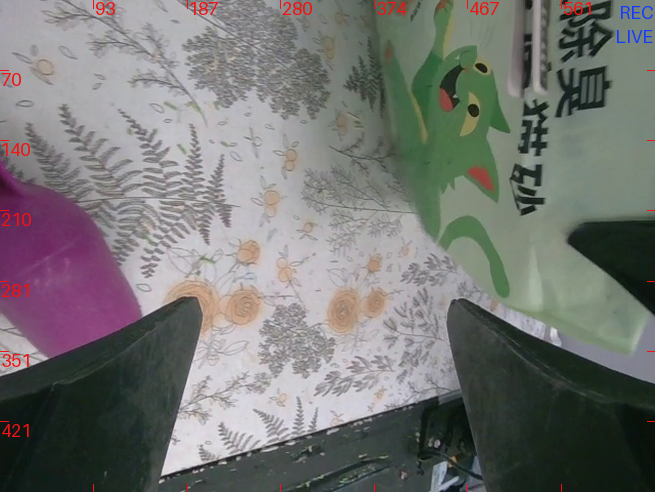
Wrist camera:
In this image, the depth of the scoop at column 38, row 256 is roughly 8in.
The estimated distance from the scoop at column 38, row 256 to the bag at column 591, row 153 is 10in.
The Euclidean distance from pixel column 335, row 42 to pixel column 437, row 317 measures 12in.
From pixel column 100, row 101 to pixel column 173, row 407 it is 7in.
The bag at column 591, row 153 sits 8in from the camera.
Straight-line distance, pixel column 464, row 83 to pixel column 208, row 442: 11in.
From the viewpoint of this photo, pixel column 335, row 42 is 14in away.
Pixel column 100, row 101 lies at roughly 10in from the camera.
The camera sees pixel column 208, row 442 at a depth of 12in.
